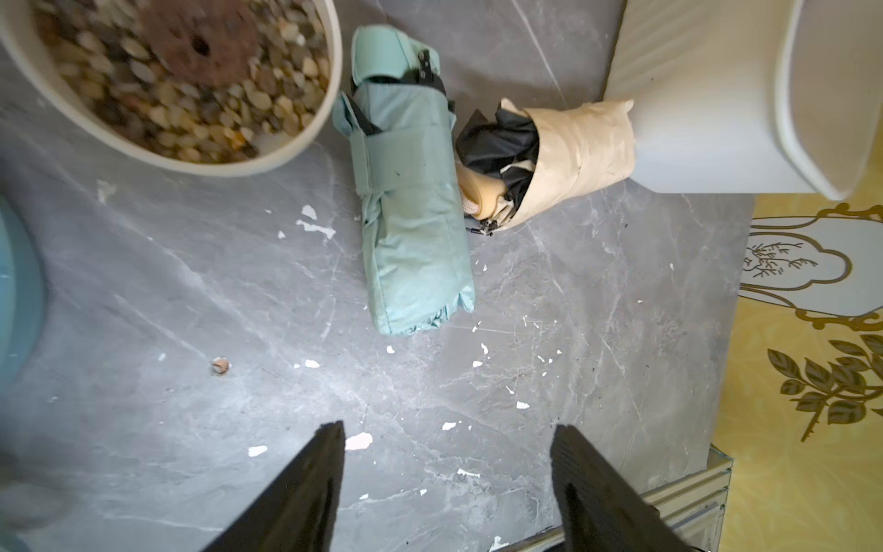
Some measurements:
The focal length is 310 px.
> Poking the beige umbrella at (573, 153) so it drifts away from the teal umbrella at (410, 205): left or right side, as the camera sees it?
left
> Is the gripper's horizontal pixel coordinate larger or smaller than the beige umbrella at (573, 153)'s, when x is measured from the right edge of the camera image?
larger
